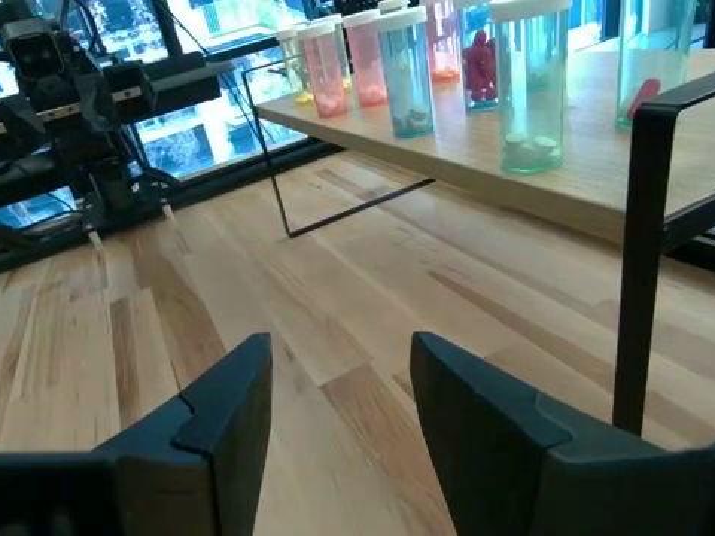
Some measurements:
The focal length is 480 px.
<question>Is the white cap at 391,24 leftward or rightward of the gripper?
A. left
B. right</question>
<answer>B. right</answer>
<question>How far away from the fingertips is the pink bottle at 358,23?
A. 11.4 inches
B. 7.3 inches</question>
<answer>A. 11.4 inches</answer>
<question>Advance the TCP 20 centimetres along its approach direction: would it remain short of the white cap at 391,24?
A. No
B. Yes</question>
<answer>A. No</answer>
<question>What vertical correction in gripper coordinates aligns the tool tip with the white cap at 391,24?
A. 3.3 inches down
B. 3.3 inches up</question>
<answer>B. 3.3 inches up</answer>
